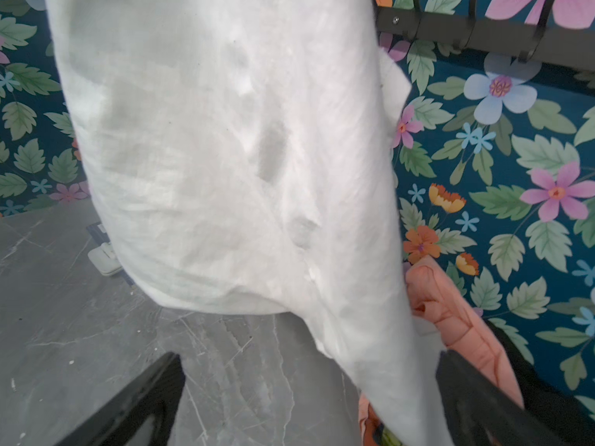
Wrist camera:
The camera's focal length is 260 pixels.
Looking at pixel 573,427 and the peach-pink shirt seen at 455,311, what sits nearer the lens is pixel 573,427.
